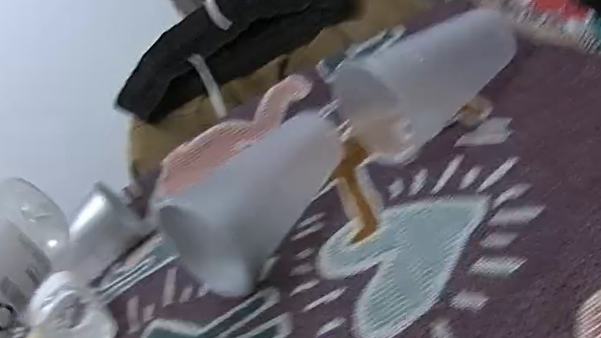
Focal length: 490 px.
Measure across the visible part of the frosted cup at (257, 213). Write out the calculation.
Actual size ≈ 14.9 cm
Opposite edges: (181, 262), (339, 162)
Size in the image = √((339 - 181)² + (262 - 162)²) = 187 px
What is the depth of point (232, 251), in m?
0.313
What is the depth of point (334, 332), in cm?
26.5
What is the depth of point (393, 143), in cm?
37.8
